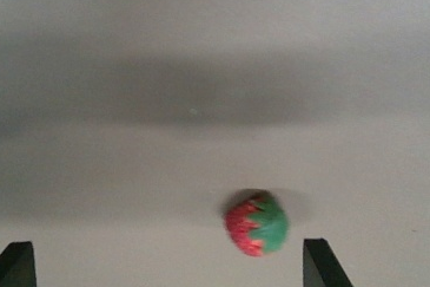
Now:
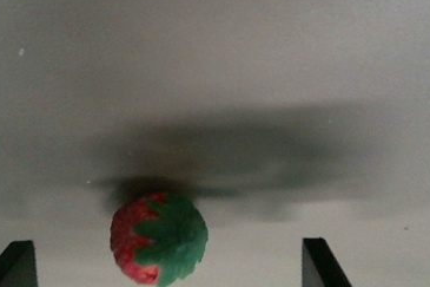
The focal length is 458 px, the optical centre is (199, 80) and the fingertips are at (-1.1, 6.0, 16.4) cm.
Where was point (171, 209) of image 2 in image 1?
[269, 207]
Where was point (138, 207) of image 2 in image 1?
[249, 204]
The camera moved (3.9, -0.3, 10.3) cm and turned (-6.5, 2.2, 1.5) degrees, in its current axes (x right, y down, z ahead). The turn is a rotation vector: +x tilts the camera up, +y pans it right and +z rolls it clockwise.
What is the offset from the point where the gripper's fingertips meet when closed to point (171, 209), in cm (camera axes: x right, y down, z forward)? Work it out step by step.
Same point in image 1: (269, 207)
Lens distortion: small
Without the rotation = (269, 207) rotated by (6.5, -2.2, -1.5) degrees = (252, 150)
Shift in x = 252 - 171 = 81 px
Pixels from centre = 252 - 199 = 53 px
Depth = (focal length * move right - pixels from centre * move ahead) / shift = (458 * 3.9 - 53 * 10.3) / 81 = (1786.2 - 545.9) / 81 = 1240.3 / 81 = 15.3 cm
Right of the camera = (x - centre x) * depth / focal length = (171 - 199) * 15.3 / 458 = -0.9 cm
Down from the camera = (y - centre y) * depth / focal length = (209 - 80) * 15.3 / 458 = 4.3 cm
From the fingertips = (right, down, depth) - fingertips = (-0.9, 4.3, 15.3) - (-1.1, 6.0, 16.4) = (0.2, -1.7, -1.1) cm
Would closing now pinch that exact spot? maybe
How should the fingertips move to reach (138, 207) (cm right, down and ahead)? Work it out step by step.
Same point in image 1: (249, 204)
Lens distortion: small
Without the rotation = (249, 204) rotated by (6.5, -2.2, -1.5) degrees = (233, 148)
Shift in x = 233 - 138 = 95 px
Pixels from centre = 233 - 199 = 34 px
Depth = (focal length * move right - pixels from centre * move ahead) / shift = (458 * 3.9 - 34 * 10.3) / 95 = (1786.2 - 350.2) / 95 = 1436 / 95 = 15.1 cm
Right of the camera = (x - centre x) * depth / focal length = (138 - 199) * 15.1 / 458 = -2.0 cm
Down from the camera = (y - centre y) * depth / focal length = (207 - 80) * 15.1 / 458 = 4.2 cm
From the fingertips = (right, down, depth) - fingertips = (-2.0, 4.2, 15.1) - (-1.1, 6.0, 16.4) = (-0.9, -1.8, -1.3) cm
Would closing now pinch that exact spot? no
